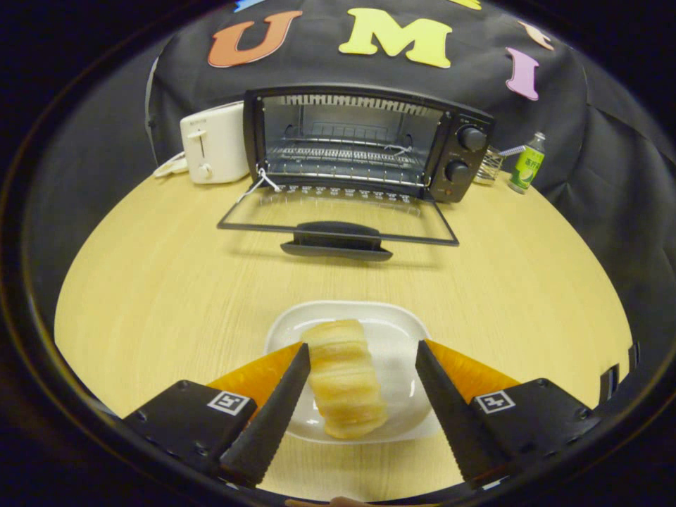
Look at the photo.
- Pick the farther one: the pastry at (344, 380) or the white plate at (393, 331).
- the white plate
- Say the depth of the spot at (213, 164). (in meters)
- roughly 0.292 m
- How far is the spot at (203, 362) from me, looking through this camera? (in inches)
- roughly 5.3 in
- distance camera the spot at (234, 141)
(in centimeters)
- roughly 27.0 cm
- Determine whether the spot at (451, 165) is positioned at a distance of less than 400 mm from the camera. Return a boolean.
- true
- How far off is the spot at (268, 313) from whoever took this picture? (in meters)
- roughly 0.179 m
